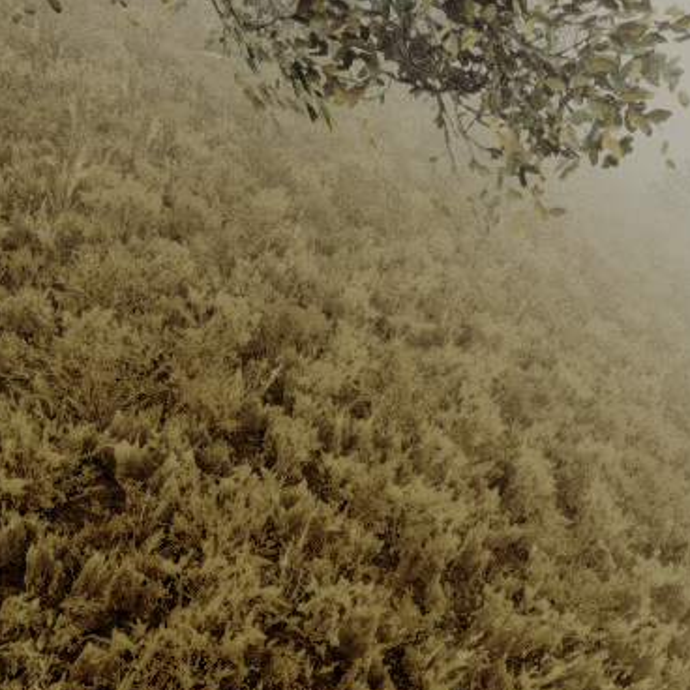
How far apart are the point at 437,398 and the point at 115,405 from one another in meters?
2.60

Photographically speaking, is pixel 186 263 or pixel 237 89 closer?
pixel 186 263

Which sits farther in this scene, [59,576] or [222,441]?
[222,441]

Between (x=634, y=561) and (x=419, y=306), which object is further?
(x=419, y=306)

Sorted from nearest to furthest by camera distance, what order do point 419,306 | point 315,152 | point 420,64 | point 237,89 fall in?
point 420,64, point 419,306, point 315,152, point 237,89

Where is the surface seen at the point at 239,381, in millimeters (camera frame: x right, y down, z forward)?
(-754, 298, 4661)

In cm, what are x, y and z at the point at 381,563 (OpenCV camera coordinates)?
(26, 153, 405)

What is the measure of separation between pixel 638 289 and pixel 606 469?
7559 millimetres

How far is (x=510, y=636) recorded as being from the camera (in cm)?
354

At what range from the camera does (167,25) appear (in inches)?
452

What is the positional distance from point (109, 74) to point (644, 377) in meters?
8.37

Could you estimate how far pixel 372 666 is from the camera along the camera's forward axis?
3.24 meters

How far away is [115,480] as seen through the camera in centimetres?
392

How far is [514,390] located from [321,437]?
220 cm

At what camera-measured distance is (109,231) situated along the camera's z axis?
5624mm

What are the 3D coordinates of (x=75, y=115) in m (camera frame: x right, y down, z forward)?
(-2.70, -2.31, 7.13)

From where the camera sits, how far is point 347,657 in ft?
11.1

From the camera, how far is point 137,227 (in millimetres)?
5924

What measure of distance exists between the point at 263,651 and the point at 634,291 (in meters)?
10.5

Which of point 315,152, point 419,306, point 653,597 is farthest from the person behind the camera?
point 315,152

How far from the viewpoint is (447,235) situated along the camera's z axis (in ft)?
27.7

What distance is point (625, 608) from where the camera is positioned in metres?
4.42
